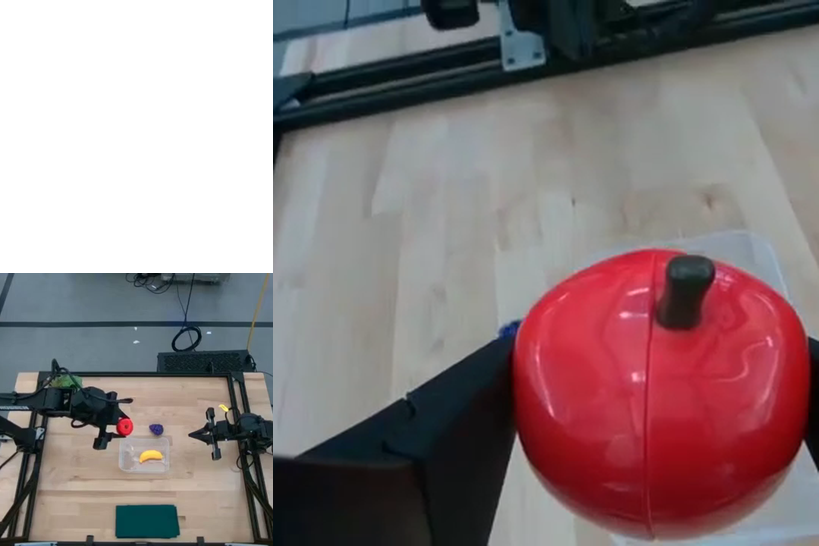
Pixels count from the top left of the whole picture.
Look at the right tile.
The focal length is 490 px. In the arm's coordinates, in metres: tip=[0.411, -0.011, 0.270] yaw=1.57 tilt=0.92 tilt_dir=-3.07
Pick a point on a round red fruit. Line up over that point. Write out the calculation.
Round red fruit: at (660, 385)
Where the gripper would land: (663, 363)
Offset right in the picture ≈ -0.001 m
Offset up in the picture ≈ -0.016 m
Picture right, in the arm's axes = (cos(yaw), sin(yaw)) = (cos(1.57), sin(1.57)) = (0.001, 1.000)
Picture up, in the arm's axes = (-sin(yaw), cos(yaw)) = (-1.000, 0.001)
Move = offset right × picture right + offset up × picture up = -0.001 × (0.001, 1.000) + (-0.016) × (-1.000, 0.001) = (0.016, -0.001) m
New position = tip + move = (0.411, -0.011) + (0.016, -0.001) = (0.427, -0.012) m
Length of the move = √(0.016² + (-0.001)²) = 0.016 m
Already lined up (within 0.02 m)? 0.016 < 0.02, so yes
